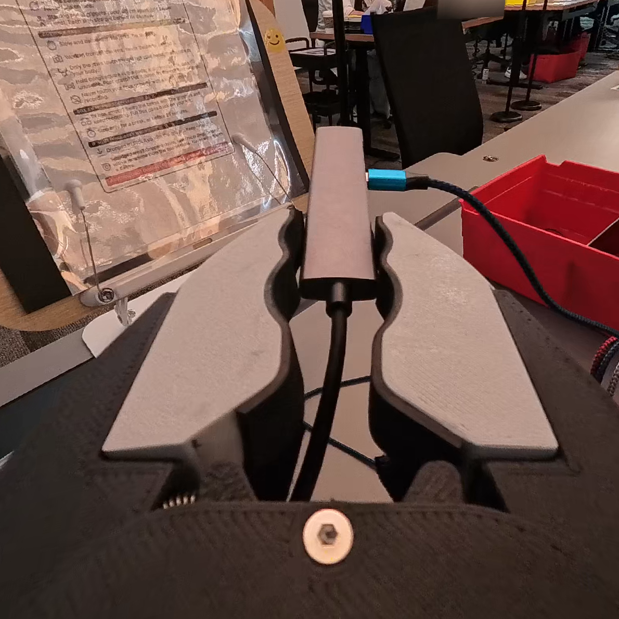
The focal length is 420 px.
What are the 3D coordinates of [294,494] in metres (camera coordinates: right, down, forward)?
(-0.003, 0.041, 0.107)

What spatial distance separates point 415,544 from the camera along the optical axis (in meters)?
0.054

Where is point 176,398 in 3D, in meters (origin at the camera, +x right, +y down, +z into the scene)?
(-0.022, 0.014, 0.076)

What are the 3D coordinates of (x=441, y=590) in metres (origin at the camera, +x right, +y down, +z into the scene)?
(0.015, 0.030, 0.050)

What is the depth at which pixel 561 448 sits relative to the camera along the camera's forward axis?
0.211 ft

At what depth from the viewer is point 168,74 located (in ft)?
1.169

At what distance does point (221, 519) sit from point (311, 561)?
0.47 inches

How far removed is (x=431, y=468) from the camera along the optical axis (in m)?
0.063

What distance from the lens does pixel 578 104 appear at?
1150 millimetres

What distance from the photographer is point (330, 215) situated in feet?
0.425

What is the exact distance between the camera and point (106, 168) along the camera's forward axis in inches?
13.66

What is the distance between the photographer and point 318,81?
282.0 centimetres

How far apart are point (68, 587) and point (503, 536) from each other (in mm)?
49

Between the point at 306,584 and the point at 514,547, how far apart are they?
0.080ft

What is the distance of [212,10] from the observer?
36.2 cm
